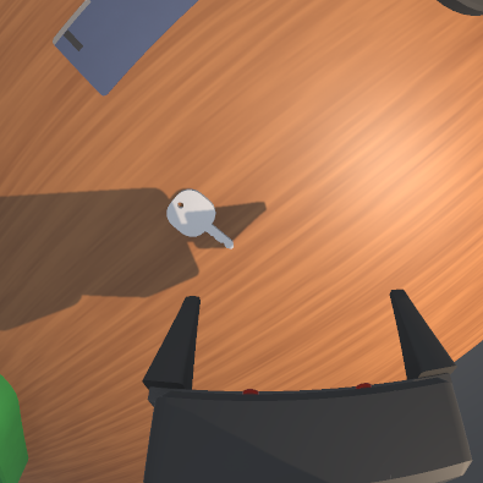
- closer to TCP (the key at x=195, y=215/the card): the key
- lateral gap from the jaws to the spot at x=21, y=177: 179 millimetres to the left
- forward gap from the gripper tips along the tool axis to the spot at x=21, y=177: 82 millimetres
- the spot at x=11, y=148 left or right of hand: left
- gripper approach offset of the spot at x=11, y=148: 89 millimetres
